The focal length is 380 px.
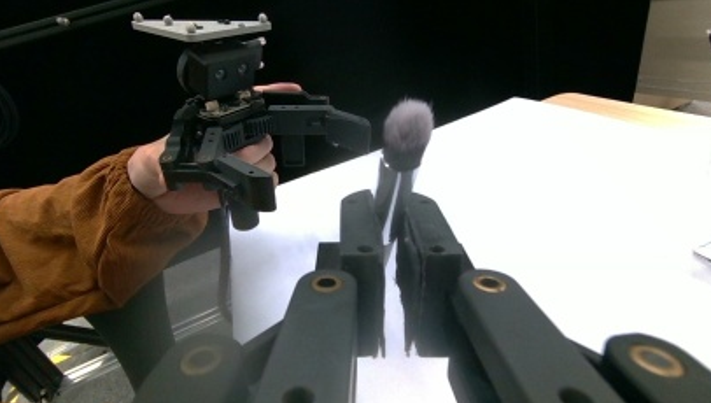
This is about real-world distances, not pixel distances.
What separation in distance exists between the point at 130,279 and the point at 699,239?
466mm

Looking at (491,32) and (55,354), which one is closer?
(491,32)

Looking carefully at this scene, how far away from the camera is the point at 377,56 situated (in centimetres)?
97.6

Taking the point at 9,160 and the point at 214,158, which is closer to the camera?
the point at 214,158

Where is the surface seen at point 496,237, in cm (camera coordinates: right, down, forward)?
(12.7, 3.2, 34.4)

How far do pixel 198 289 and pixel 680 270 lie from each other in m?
1.600

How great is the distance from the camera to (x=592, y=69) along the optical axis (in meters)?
1.124

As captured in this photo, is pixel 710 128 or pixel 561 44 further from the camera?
pixel 561 44

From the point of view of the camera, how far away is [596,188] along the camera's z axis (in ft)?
1.205

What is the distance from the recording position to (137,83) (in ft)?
3.359

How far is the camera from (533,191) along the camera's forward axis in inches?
15.36

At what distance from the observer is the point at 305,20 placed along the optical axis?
90.5 cm

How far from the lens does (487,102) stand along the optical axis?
1101mm

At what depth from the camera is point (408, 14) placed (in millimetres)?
947

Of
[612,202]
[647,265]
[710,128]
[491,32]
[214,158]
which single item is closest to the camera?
[214,158]

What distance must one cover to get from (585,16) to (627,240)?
1015mm

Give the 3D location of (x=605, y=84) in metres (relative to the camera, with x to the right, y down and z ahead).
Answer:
(0.764, -0.357, 1.162)

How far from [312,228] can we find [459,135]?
266 millimetres

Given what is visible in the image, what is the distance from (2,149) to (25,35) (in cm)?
33.5

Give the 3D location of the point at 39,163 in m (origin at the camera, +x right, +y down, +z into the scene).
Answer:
(-0.915, -0.109, 1.081)

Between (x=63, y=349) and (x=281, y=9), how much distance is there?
4.927 ft

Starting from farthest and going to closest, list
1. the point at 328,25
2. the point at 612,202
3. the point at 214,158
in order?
the point at 328,25
the point at 612,202
the point at 214,158

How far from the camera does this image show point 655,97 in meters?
1.517
